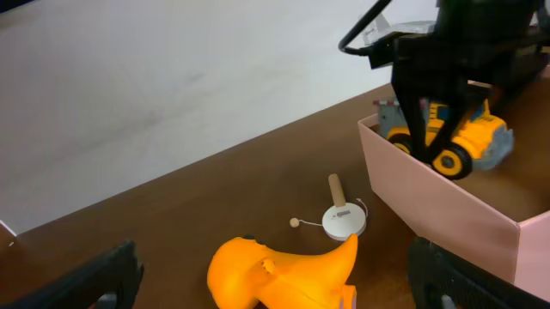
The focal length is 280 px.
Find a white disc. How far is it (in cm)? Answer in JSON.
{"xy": [345, 218], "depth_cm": 32.4}
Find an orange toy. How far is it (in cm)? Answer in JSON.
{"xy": [256, 274], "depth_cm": 23.6}
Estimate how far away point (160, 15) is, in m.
0.50
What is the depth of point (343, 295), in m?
0.23
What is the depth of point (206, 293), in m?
0.31
